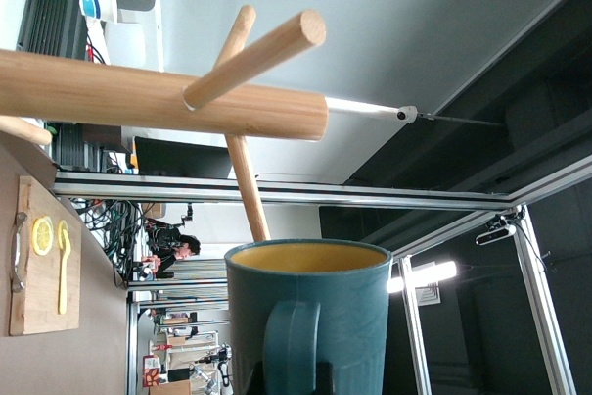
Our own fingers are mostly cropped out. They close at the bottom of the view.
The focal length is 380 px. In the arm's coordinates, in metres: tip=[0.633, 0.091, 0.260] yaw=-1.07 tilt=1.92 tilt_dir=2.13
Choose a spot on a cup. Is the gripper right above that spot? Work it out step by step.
Cup: at (309, 299)
Where the gripper would land: (292, 383)
Error right in the image ~ 0.017 m
Error up in the image ~ -0.039 m, ignoring height (the point only appears above the landing spot because of the viewpoint)
Image right, in the arm's axes = (cos(yaw), sin(yaw)) = (cos(-1.07), sin(-1.07)) = (0.480, -0.877)
Image up, in the arm's axes = (-sin(yaw), cos(yaw)) = (0.877, 0.480)
Move = error right * image right + error up * image up = 0.017 * (0.480, -0.877) + (-0.039) * (0.877, 0.480) = (-0.026, -0.034) m
New position = tip + move = (0.633, 0.091) + (-0.026, -0.034) = (0.607, 0.057) m
Length of the move = sqrt((-0.026)**2 + (-0.034)**2) = 0.043 m
Lined up (within 0.02 m)? 0.043 >= 0.02, so no
